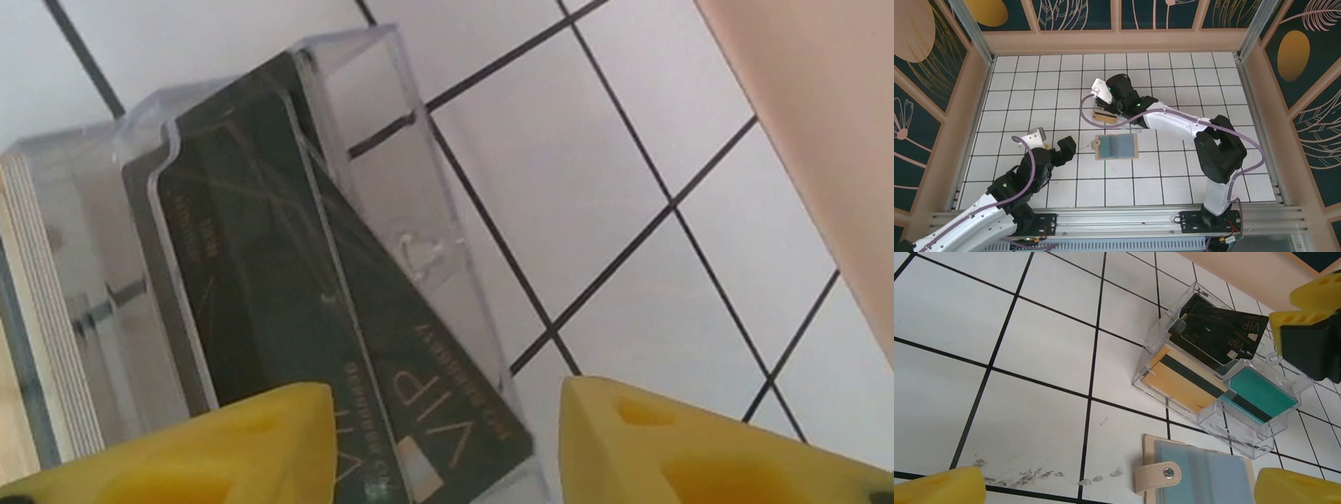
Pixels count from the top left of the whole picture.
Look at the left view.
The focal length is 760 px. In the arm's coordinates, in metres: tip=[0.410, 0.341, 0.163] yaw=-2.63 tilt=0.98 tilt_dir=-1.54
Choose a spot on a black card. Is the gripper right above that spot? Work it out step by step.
Black card: pixel (263, 229)
Spot straight below the gripper: (146, 430)
Gap right in the image ≈ -0.001 m
Gap up in the image ≈ 0.039 m
Image right, in the arm's axes = (cos(yaw), sin(yaw)) = (cos(-2.63), sin(-2.63)) = (-0.872, -0.490)
Image up, in the arm's axes = (-sin(yaw), cos(yaw)) = (0.490, -0.872)
Move = gap right · image right + gap up · image up = -0.001 · (-0.872, -0.490) + 0.039 · (0.490, -0.872) = (0.020, -0.034) m
New position = tip + move = (0.410, 0.341) + (0.020, -0.034) = (0.430, 0.307) m
Distance to move = √(0.020² + (-0.034)²) = 0.039 m
Lined up (within 0.02 m)? 0.039 ≥ 0.02, so no
